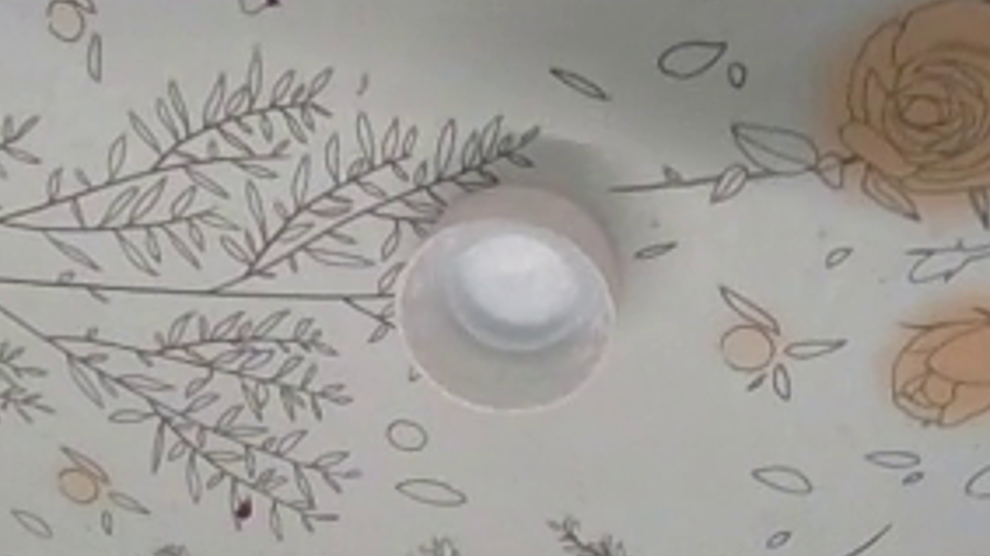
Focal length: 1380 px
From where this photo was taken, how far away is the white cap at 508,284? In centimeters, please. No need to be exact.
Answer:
Its depth is about 19 cm.
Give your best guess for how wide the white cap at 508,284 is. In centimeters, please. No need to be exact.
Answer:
Something like 3 cm.
